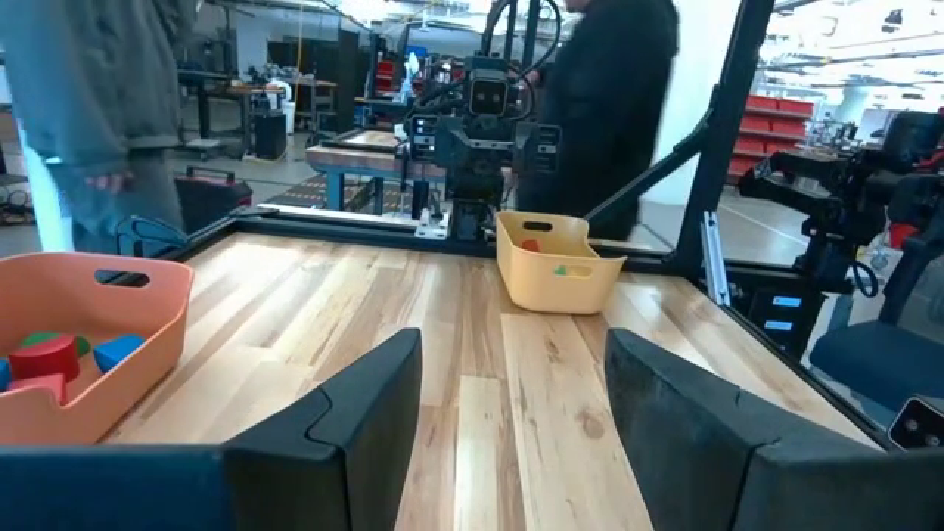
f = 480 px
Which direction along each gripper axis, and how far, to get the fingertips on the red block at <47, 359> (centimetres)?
left: 32.0, down: 12.2, forward: 20.2
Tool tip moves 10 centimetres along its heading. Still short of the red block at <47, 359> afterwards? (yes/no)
Yes
